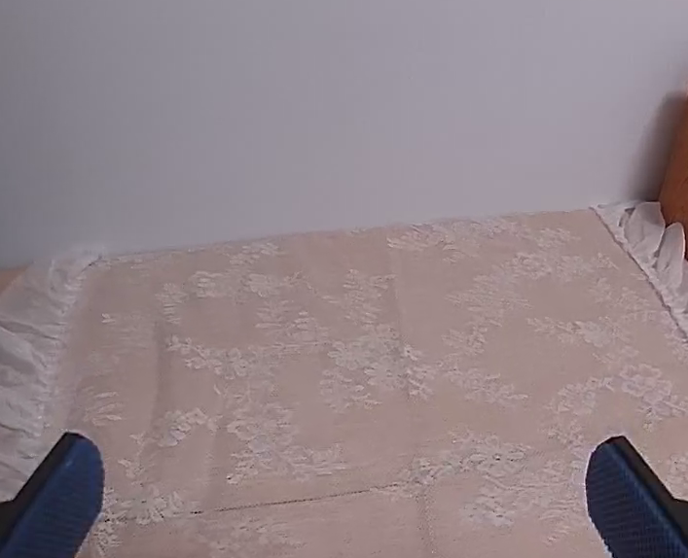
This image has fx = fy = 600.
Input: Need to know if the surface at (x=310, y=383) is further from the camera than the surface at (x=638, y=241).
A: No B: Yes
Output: A
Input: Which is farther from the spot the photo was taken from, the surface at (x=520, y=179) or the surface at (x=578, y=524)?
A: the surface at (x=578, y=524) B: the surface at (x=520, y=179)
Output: B
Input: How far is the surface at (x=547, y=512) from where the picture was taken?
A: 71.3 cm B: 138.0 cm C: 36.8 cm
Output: C
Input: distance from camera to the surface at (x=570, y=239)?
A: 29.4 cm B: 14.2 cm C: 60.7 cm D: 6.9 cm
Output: C
